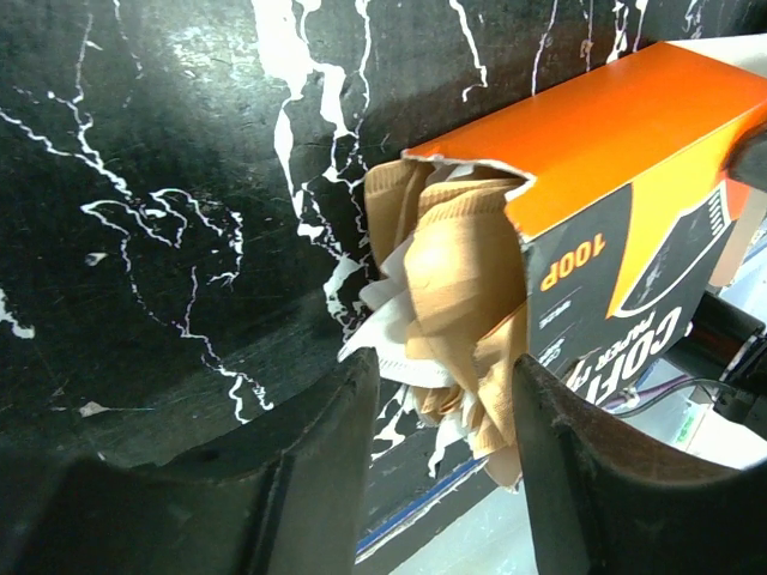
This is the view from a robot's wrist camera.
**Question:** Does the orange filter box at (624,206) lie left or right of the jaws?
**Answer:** Right.

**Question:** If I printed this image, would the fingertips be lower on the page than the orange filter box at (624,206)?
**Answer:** Yes.

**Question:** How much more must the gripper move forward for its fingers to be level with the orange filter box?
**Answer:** Still 0.029 m.

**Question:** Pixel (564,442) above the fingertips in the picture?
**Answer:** No.

